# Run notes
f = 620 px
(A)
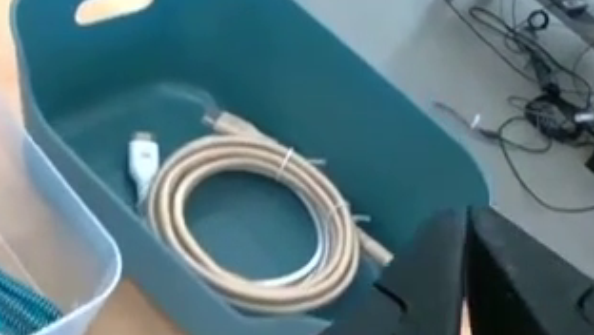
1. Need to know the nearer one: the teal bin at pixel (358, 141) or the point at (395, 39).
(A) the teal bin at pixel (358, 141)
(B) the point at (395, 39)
(A) the teal bin at pixel (358, 141)
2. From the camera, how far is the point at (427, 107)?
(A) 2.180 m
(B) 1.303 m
(A) 2.180 m
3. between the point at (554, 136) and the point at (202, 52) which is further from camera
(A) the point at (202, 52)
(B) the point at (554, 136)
(B) the point at (554, 136)
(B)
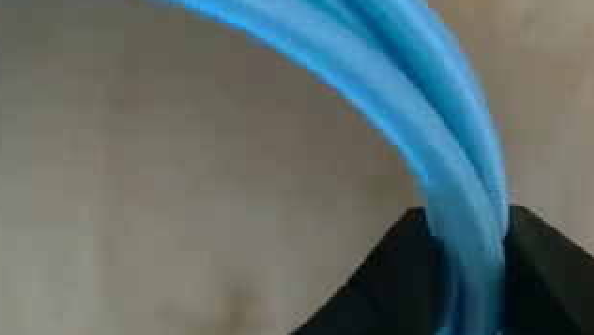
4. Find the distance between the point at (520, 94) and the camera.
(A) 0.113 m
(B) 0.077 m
(A) 0.113 m
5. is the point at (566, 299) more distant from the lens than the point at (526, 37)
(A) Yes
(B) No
(B) No
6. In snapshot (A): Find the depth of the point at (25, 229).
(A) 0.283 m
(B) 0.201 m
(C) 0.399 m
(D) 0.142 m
(C) 0.399 m
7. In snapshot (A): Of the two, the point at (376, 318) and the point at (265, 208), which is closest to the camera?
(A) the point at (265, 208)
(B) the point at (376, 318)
(B) the point at (376, 318)
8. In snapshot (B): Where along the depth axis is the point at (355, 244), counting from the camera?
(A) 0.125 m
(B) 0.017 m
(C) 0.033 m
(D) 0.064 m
(A) 0.125 m
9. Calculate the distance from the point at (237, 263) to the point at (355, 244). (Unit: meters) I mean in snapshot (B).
0.024 m
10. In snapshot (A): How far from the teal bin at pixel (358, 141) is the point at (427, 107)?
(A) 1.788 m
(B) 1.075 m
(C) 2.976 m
(A) 1.788 m
